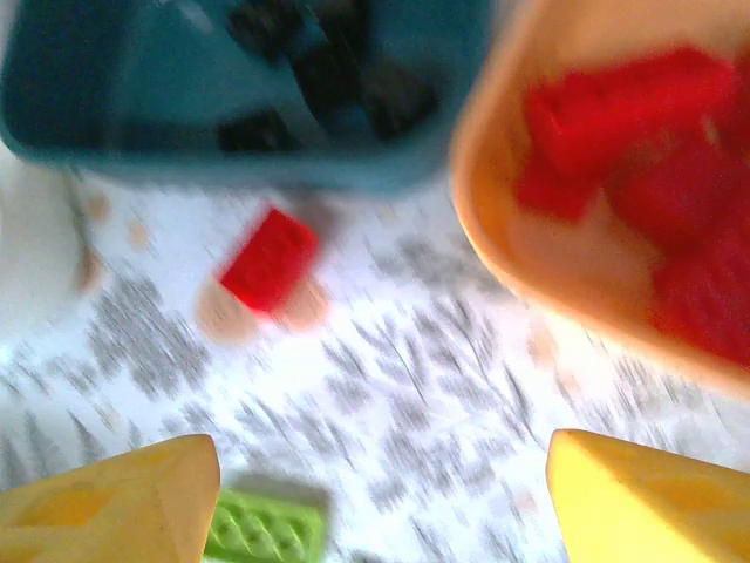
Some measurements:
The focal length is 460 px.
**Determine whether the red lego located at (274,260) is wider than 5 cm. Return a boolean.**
False

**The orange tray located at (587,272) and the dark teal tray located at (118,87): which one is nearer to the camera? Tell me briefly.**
The orange tray, by the look of it.

